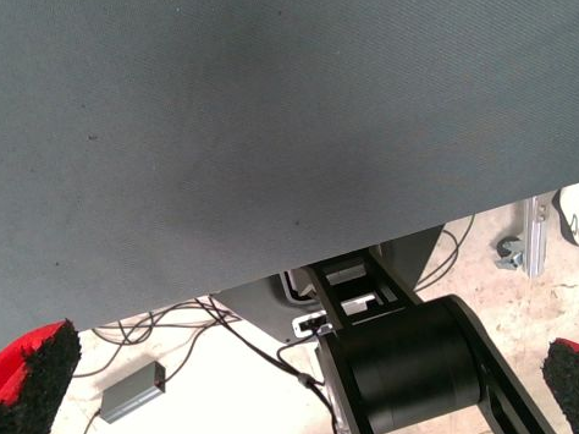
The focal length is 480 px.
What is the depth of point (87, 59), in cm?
16.7
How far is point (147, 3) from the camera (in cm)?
16.1
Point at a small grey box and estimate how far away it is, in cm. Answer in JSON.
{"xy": [130, 394], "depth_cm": 139.7}
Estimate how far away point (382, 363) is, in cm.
49.6
